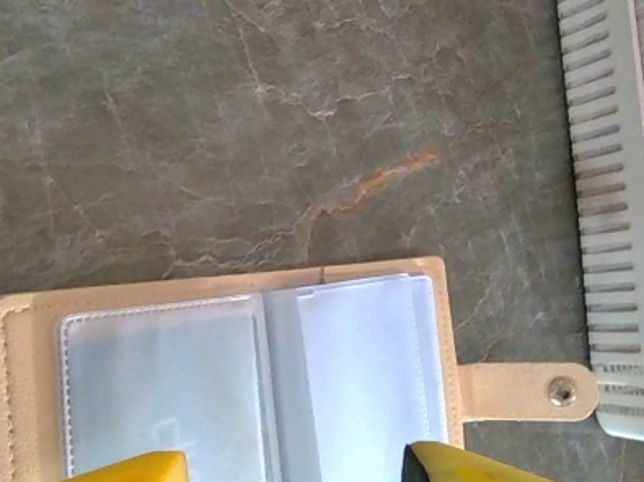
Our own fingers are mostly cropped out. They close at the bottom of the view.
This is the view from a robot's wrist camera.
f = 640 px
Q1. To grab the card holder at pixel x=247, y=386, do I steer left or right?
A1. Left.

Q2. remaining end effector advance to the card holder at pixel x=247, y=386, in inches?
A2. Approximately 2.5 in.

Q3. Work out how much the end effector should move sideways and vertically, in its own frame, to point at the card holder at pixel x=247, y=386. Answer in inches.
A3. Left: 0.5 in, down: 1.4 in.

